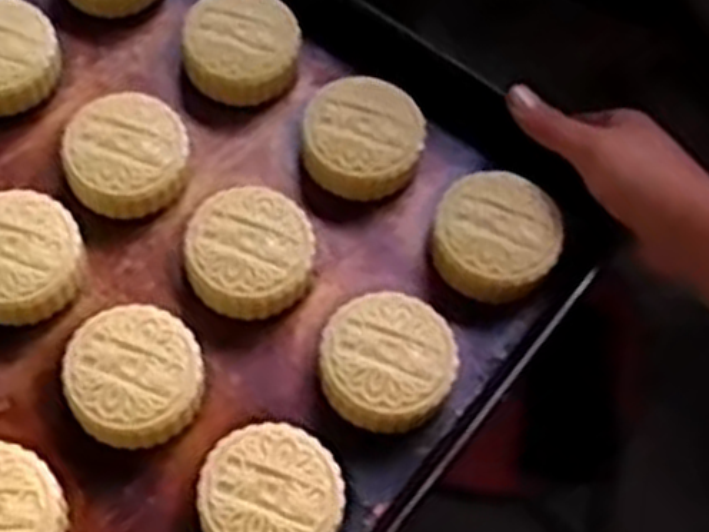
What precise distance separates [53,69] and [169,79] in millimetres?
66

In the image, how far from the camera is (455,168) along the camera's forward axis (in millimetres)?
639

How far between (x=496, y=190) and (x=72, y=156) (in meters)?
0.22

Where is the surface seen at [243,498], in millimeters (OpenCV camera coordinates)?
(-50, 105, 516)

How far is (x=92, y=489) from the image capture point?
544 mm

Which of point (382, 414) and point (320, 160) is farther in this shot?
point (320, 160)

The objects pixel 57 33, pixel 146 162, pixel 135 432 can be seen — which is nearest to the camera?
pixel 135 432

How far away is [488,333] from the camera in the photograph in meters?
0.60

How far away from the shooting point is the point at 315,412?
56.8 centimetres

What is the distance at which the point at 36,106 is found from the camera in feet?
2.09

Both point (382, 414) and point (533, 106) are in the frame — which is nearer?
point (382, 414)

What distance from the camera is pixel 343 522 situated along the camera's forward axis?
0.54 meters

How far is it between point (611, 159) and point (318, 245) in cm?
15.6

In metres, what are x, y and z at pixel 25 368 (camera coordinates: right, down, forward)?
(-0.167, 0.052, 0.568)

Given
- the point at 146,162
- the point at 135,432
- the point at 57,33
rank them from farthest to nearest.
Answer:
the point at 57,33 > the point at 146,162 > the point at 135,432

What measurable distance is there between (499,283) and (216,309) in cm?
14.5

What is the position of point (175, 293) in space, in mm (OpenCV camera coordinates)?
(-94, 15, 592)

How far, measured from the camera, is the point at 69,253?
57.1 centimetres

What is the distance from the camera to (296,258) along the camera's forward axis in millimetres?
578

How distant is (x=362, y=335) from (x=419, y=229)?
3.38 inches

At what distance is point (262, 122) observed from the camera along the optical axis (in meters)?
0.65

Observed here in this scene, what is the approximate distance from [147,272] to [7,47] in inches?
5.90

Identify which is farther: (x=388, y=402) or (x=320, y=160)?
(x=320, y=160)
